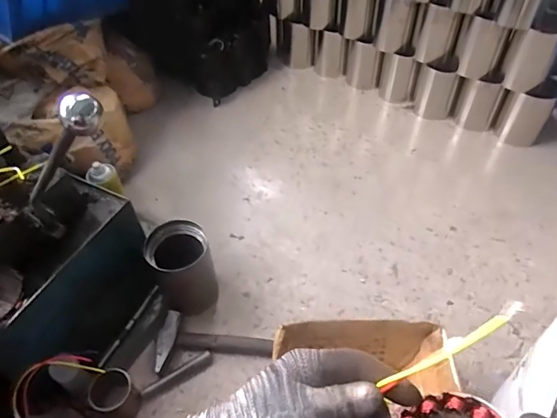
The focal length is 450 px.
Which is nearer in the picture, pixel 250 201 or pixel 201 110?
pixel 250 201

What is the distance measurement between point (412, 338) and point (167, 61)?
1.072 metres

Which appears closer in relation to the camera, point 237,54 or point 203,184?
point 203,184

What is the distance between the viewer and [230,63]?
4.478 ft

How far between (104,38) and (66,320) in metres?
0.806

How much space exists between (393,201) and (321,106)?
1.549ft

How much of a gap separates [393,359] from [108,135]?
85.4 centimetres

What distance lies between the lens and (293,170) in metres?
1.211

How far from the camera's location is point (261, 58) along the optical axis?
4.788 feet

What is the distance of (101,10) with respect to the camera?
1.201m

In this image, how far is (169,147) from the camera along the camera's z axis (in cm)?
123.3

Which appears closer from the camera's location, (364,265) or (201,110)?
(364,265)

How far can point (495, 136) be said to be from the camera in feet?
4.249

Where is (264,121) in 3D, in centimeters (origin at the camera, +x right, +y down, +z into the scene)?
(-4.3, -25.9, 135.0)

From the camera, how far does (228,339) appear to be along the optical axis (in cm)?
89.9

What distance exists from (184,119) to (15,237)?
2.255ft

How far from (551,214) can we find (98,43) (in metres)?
1.209

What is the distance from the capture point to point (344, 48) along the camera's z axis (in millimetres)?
1405

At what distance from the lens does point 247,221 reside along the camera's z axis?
1.094 m

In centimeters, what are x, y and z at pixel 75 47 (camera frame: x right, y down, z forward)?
(-49.9, -39.6, 111.2)

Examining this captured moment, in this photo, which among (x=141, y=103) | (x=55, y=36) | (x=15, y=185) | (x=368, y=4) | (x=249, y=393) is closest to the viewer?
(x=249, y=393)

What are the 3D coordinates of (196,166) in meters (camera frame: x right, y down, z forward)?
(-0.216, -0.113, 1.197)

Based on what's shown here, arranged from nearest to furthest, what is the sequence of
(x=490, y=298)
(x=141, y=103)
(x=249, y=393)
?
(x=249, y=393)
(x=490, y=298)
(x=141, y=103)
